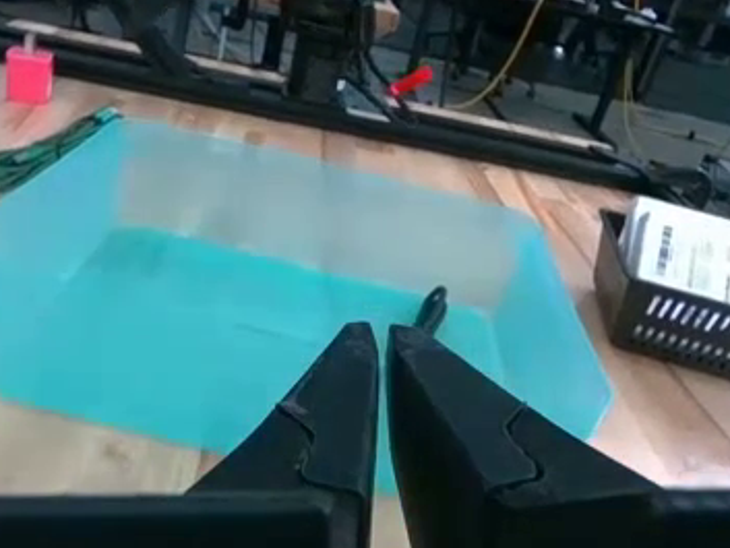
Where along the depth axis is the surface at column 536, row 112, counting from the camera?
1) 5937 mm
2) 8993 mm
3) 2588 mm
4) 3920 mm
4) 3920 mm
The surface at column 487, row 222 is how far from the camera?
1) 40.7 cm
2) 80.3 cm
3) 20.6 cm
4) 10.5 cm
1) 40.7 cm
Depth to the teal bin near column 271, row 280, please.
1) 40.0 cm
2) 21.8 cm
1) 40.0 cm
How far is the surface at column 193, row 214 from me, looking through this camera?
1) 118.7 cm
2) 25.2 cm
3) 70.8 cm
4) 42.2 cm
4) 42.2 cm
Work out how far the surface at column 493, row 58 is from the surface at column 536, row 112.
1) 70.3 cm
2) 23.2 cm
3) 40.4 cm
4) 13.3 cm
3) 40.4 cm
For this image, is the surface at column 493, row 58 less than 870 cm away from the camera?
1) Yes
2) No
1) Yes
